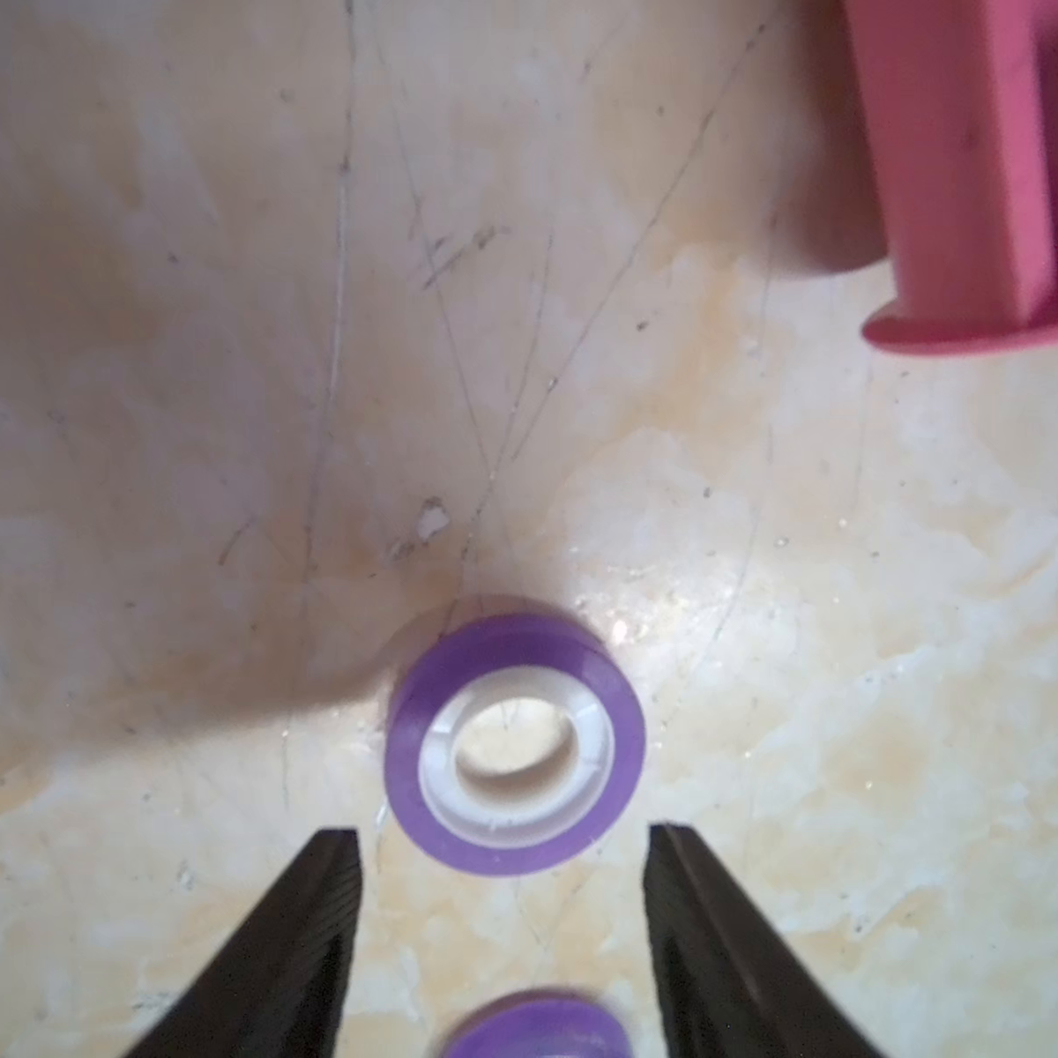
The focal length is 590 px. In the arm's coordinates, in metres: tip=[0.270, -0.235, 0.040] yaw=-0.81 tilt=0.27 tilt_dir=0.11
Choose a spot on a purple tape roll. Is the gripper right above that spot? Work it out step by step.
Purple tape roll: at (517, 655)
Spot straight below the gripper: (474, 741)
Offset right in the image ≈ 0.009 m
Offset up in the image ≈ 0.021 m
Image right, in the arm's axes = (cos(yaw), sin(yaw)) = (cos(-0.81), sin(-0.81)) = (0.689, -0.724)
Image up, in the arm's axes = (-sin(yaw), cos(yaw)) = (0.724, 0.689)
Move = offset right × image right + offset up × image up = 0.009 × (0.689, -0.724) + 0.021 × (0.724, 0.689) = (0.021, 0.008) m
Goal = tip + move = (0.270, -0.235) + (0.021, 0.008) = (0.291, -0.227) m
Length of the move = √(0.021² + 0.008²) = 0.022 m
Lined up (within 0.02 m)? 0.022 ≥ 0.02, so no
